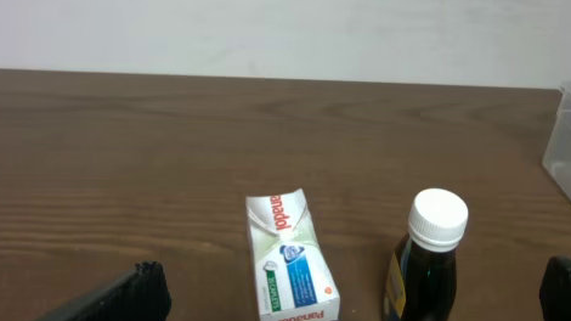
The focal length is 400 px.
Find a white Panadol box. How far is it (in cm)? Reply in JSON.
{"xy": [298, 297], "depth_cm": 24.8}
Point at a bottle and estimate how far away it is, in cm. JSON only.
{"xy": [419, 294], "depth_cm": 22.0}
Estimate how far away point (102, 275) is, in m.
0.29
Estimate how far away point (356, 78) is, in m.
0.62
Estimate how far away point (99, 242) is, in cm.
31.4
